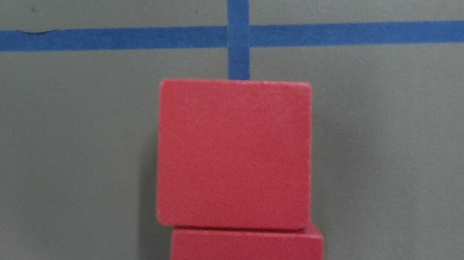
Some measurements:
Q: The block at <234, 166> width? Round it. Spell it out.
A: five centimetres
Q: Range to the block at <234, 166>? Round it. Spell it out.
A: thirteen centimetres
